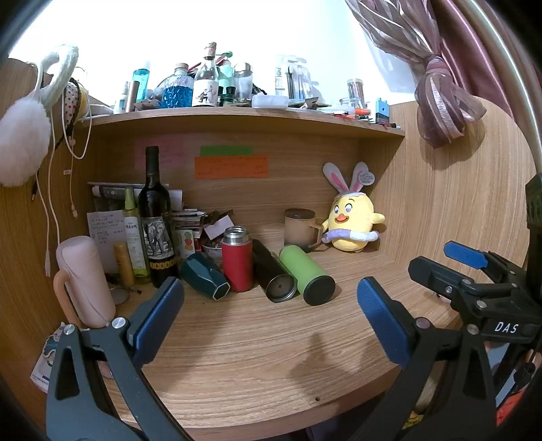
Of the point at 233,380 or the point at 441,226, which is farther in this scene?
the point at 441,226

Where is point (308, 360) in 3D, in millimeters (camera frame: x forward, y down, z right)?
(239, 195, 51)

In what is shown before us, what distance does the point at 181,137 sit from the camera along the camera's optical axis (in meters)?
0.496

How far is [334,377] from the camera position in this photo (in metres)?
0.206

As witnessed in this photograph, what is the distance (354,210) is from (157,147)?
0.514m

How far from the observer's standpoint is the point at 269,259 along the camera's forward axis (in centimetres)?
42.9

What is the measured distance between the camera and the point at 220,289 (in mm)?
365

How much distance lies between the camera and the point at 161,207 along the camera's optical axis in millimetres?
359

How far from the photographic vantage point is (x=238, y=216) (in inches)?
23.80

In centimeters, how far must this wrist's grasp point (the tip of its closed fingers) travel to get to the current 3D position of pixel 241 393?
18.6

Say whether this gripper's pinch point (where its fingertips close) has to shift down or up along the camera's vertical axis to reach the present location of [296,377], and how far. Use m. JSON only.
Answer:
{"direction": "down", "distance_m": 0.167}

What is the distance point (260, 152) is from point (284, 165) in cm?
8.3

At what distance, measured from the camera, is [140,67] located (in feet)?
1.028

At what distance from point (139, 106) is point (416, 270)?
462 millimetres

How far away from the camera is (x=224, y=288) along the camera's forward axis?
0.378 metres

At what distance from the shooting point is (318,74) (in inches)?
22.18

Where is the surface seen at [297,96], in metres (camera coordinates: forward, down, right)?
(0.515, -0.350, 0.074)

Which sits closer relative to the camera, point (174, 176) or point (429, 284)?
point (429, 284)

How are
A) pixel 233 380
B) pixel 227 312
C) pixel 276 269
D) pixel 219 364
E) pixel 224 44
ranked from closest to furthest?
pixel 233 380 < pixel 219 364 < pixel 227 312 < pixel 276 269 < pixel 224 44

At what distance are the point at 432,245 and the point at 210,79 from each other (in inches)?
24.08

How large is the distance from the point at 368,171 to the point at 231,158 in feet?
1.407

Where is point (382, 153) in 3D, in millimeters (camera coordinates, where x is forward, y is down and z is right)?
(540, -202, 334)

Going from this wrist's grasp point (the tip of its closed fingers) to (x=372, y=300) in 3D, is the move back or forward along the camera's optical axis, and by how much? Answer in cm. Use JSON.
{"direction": "back", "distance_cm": 4.0}

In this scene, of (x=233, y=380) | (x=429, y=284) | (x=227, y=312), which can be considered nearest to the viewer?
(x=429, y=284)

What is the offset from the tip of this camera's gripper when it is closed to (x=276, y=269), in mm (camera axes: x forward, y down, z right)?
(258, 59, 10)

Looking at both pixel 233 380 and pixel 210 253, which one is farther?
pixel 210 253

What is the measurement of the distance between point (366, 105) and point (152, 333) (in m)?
0.719
